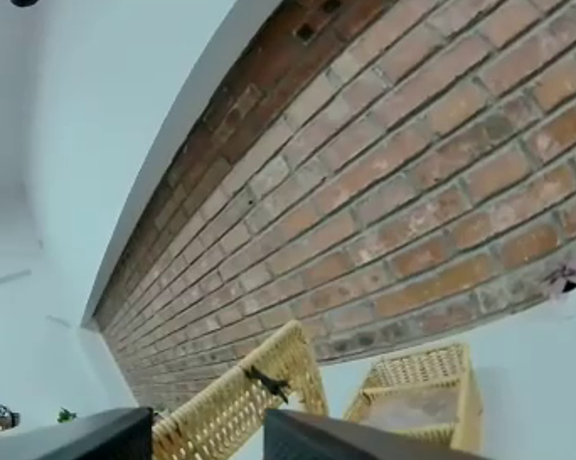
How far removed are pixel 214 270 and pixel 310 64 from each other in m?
0.560

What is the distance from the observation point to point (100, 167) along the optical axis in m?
0.706

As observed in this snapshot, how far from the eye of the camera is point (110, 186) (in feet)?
2.257

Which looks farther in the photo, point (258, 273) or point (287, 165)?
point (258, 273)

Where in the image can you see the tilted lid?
(233, 420)

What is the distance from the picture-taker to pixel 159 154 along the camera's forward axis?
59.8 cm

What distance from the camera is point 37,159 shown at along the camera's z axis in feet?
3.816

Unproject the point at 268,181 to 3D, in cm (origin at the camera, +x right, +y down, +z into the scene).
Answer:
(-4.0, -10.9, 57.7)

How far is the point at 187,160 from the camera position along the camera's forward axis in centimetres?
68.9

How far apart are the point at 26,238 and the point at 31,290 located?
21.13 inches

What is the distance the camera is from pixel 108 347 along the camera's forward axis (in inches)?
59.58

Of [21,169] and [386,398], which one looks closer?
[386,398]

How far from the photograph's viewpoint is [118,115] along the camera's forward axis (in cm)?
59.6

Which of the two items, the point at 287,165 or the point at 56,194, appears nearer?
the point at 287,165

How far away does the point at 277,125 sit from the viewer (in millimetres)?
543

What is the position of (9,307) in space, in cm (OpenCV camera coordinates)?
(-210.9, 50.7, 112.9)

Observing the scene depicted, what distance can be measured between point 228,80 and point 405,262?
0.541 meters

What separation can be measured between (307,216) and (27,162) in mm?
2258
